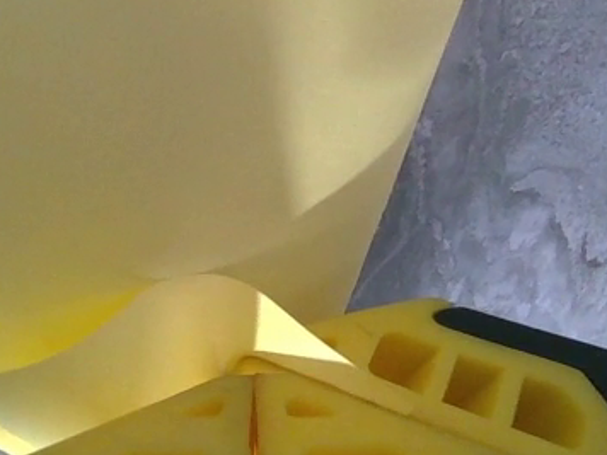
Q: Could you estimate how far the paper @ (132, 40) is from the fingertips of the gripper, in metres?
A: 0.053 m
